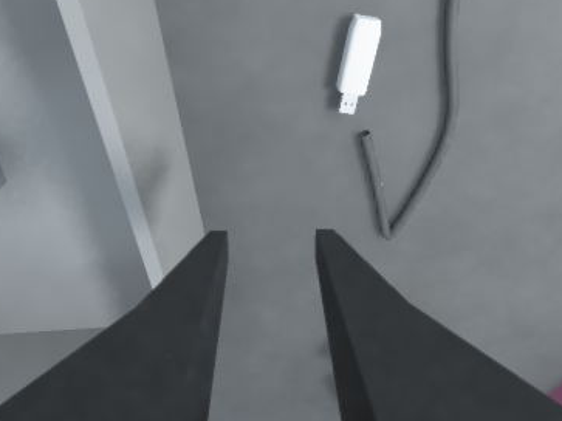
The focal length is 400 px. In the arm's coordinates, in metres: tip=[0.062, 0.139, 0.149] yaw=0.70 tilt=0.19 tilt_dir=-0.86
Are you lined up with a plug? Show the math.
Plug: at (358, 61)
Where the gripper would land: (269, 97)
Offset right in the picture ≈ 0.045 m
Offset up in the picture ≈ 0.024 m
Picture right, in the arm's axes = (cos(yaw), sin(yaw)) = (cos(0.70), sin(0.70)) = (0.765, 0.644)
Picture up, in the arm's axes = (-sin(yaw), cos(yaw)) = (-0.644, 0.765)
Move = offset right × picture right + offset up × picture up = 0.045 × (0.765, 0.644) + 0.024 × (-0.644, 0.765) = (0.019, 0.047) m
New position = tip + move = (0.062, 0.139) + (0.019, 0.047) = (0.081, 0.186) m
Distance to move = √(0.019² + 0.047²) = 0.051 m
Lined up (within 0.02 m)? 0.051 ≥ 0.02, so no
